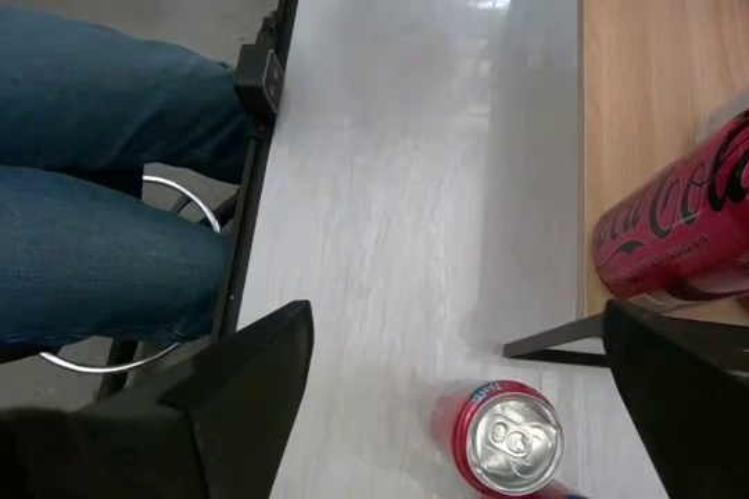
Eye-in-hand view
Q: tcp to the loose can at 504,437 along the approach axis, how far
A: About 9.5 centimetres.
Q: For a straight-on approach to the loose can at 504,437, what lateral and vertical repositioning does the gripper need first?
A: It needs 3.5 centimetres right and 12.4 centimetres down.
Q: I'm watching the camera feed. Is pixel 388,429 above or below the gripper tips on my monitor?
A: Pixel 388,429 appears below the gripper tips in the picture.
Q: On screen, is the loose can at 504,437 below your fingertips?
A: Yes.
